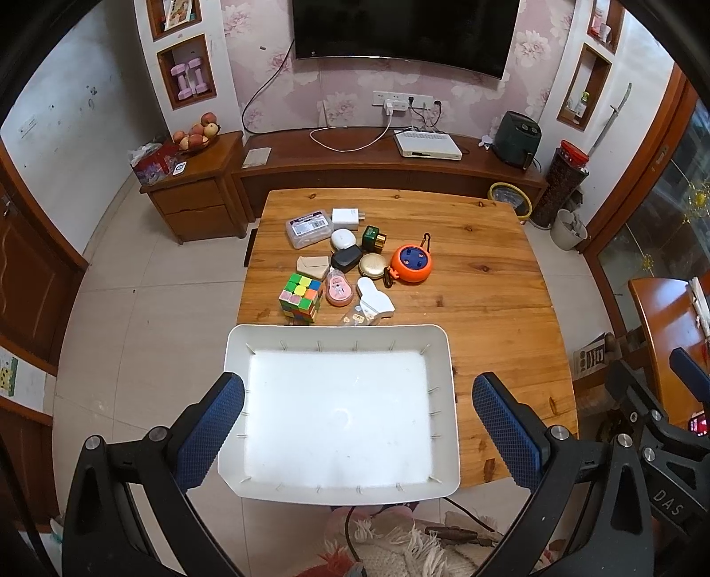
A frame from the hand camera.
How far off is the wooden worktop at pixel (488,284) from whoever took this picture?
(1) 72.5cm
(2) 25.4cm
(3) 36.1cm
(4) 51.1cm
4
In this photo, does the beige box at pixel (313,266) lie less than 100cm from the point the shot was taken from?
(1) No
(2) Yes
2
Judging by depth only, is the cube at pixel (301,296) nearer to the viewer than point (275,513)?
(1) Yes
(2) No
1
How far back from the lens is the white oval case at pixel (344,239)?
(1) 104.7cm
(2) 26.0cm
(3) 52.2cm
(4) 210.3cm
3
What distance is the gold compact at pixel (374,265) from the camera at?
(1) 25.7cm
(2) 50.1cm
2
If you measured from the camera, would the green jar at pixel (372,237) or the white tray at pixel (446,399) be closer?
(1) the green jar
(2) the white tray
2
Point (521,217) further away than the orange reel at pixel (411,263)?
(1) Yes
(2) No
1
